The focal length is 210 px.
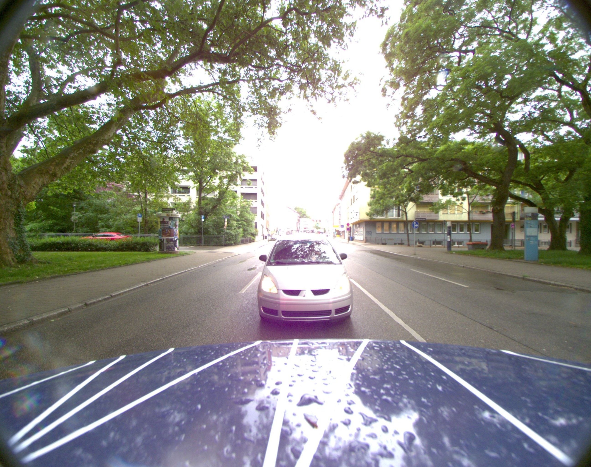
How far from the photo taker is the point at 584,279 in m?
7.29

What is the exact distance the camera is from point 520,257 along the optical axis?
1188cm

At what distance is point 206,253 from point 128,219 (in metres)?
15.3

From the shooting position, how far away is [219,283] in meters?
7.29

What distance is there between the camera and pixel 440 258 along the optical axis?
1389cm

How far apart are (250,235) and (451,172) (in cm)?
3066

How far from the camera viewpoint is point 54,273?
23.6ft

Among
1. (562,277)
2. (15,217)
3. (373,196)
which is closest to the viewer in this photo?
(15,217)

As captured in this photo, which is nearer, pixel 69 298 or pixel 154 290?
pixel 69 298

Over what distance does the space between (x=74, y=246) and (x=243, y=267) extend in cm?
1521

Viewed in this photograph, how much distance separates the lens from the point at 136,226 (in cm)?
3210

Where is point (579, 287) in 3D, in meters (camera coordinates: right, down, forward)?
(8.75, 1.61, 6.43)

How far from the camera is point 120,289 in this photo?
20.6 ft

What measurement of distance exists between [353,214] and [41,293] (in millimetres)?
40324

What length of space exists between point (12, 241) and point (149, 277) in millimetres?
4365

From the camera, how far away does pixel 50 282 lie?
6.53 meters

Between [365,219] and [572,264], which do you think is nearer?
[572,264]

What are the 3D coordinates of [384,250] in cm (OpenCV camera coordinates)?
(850, 147, 2012)

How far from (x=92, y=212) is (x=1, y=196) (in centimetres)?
2335

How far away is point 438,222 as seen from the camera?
35.1 m

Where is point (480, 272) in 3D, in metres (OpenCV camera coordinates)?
(8.24, 1.64, 9.33)

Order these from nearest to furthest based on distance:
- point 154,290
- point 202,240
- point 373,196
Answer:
point 154,290 < point 202,240 < point 373,196

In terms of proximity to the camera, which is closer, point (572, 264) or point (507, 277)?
point (507, 277)
